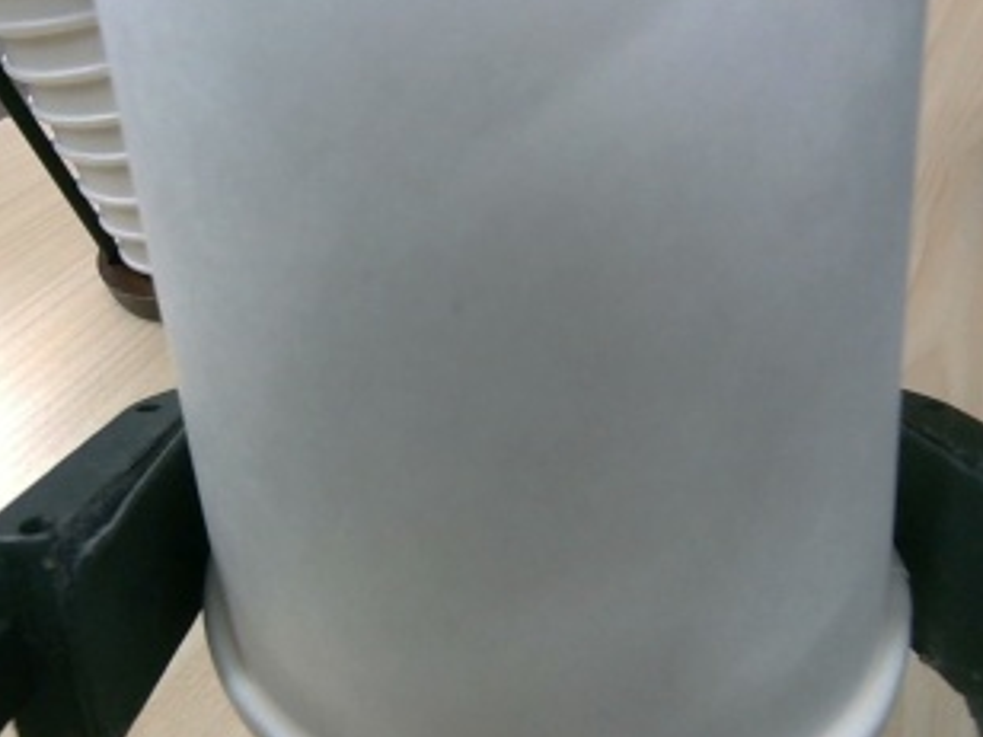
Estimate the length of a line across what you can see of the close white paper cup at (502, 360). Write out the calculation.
True span ~ 6.5 cm
Edge pixels: (177, 360), (898, 360)
Span in the image = 898 - 177 = 721 px
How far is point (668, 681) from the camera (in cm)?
5.9
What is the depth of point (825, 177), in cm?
5.0
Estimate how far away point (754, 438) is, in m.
0.054
